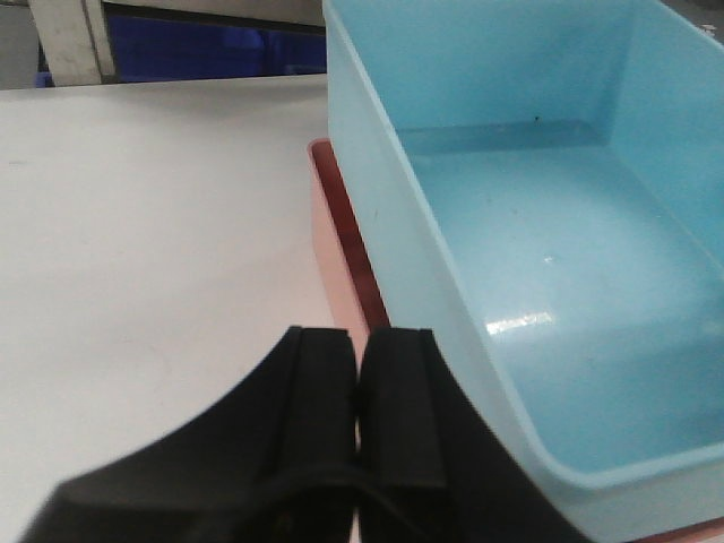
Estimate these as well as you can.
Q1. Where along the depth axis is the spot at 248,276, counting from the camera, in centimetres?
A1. Roughly 44.8 centimetres

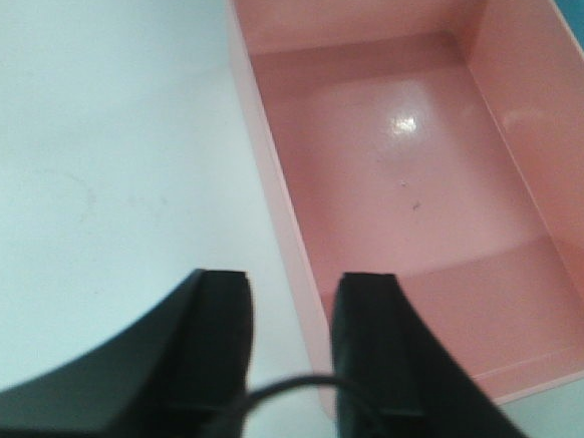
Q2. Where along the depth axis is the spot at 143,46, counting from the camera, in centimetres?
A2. Roughly 40.4 centimetres

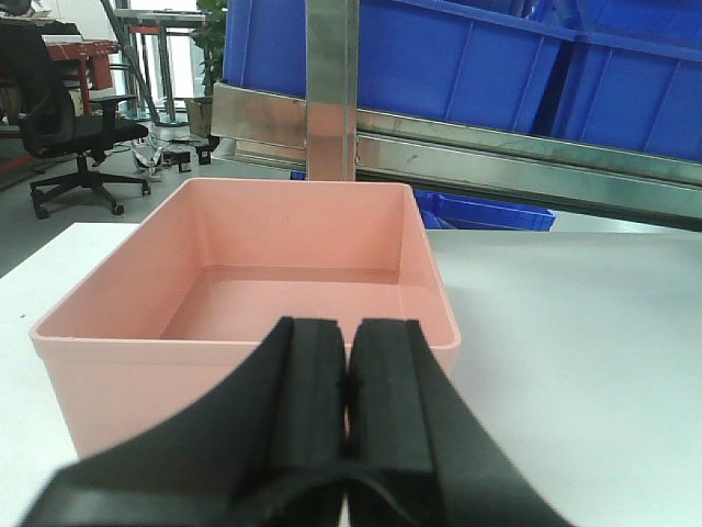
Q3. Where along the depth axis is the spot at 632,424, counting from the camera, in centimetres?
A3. Roughly 39.1 centimetres

